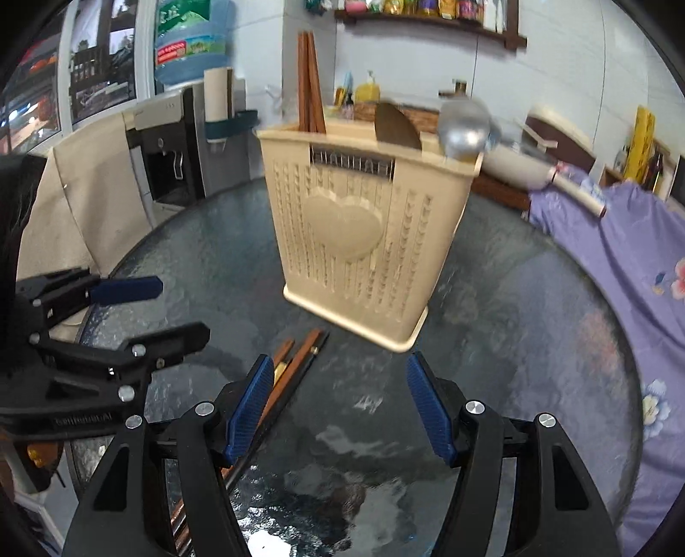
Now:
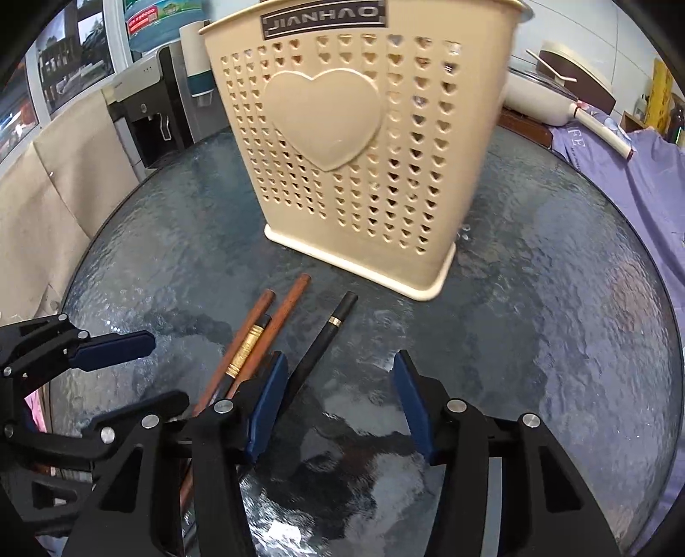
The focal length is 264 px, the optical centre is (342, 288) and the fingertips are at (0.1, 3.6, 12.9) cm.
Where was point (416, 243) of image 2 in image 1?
[396, 313]
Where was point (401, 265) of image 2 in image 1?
[385, 327]
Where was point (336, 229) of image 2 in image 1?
[342, 298]
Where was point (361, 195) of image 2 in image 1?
[363, 278]
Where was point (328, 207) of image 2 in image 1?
[338, 283]
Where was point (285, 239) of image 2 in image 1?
[300, 300]
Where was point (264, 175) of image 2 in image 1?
[292, 252]
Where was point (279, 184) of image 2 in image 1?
[303, 260]
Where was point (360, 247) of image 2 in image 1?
[357, 311]
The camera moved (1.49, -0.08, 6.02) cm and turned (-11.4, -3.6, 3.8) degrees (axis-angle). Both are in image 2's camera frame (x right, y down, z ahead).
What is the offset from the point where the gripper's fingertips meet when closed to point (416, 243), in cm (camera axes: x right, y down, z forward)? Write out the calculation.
Match in image 1: (396, 313)
Lens distortion: too large to triangulate
Estimated depth ≈ 12.1 cm
Right of the camera ≈ 3.5 cm
Down from the camera ≈ -2.2 cm
From the fingertips = (right, down, depth) − fingertips = (3.5, -2.2, 12.1) − (0.1, 3.6, 12.9) = (3.4, -5.8, -0.8) cm
Between the fingers? no
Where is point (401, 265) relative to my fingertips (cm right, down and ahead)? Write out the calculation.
Match in image 1: (385, 327)
Lens distortion: small
With the camera's turn undone = (385, 327) rotated by (11.4, 3.6, -3.8) degrees = (403, 271)
Shift in y = 271 − 265 = 6 px, too small to triangulate
Estimated depth ≈ 14.0 cm
Right of the camera = (x − centre x) × depth ÷ focal length = (401 − 342) × 14.0 ÷ 264 = 3.1 cm
Down from the camera = (y − centre y) × depth ÷ focal length = (265 − 288) × 14.0 ÷ 264 = -1.2 cm
From the fingertips = (right, down, depth) − fingertips = (3.1, -1.2, 14.0) − (0.1, 3.6, 12.9) = (3.0, -4.8, 1.1) cm
Between the fingers? no
